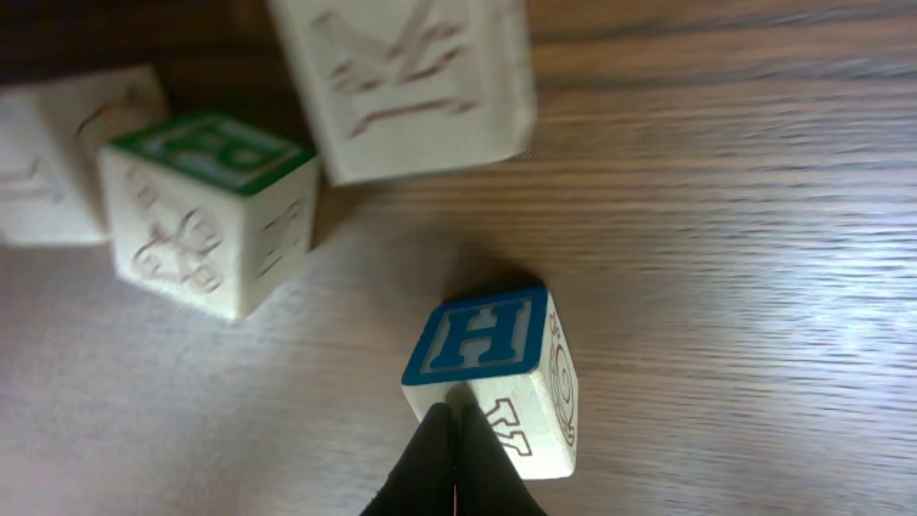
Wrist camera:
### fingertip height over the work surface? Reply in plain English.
The drop is 3.3 cm.

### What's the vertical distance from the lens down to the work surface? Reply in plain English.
The camera is at 9.6 cm.

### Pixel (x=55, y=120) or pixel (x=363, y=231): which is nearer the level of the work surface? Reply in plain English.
Pixel (x=363, y=231) is lower.

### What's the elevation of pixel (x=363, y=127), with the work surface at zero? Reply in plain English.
Its height is 2.5 cm.

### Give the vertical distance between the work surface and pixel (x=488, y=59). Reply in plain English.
Its height is 2.3 cm.

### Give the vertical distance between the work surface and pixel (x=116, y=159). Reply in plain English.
It's 3.1 cm up.

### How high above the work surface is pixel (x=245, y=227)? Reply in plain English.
Its height is 3.0 cm.

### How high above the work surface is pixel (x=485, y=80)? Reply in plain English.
Its height is 2.4 cm.

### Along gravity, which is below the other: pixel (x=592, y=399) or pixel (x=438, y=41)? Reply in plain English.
Pixel (x=592, y=399) is lower.

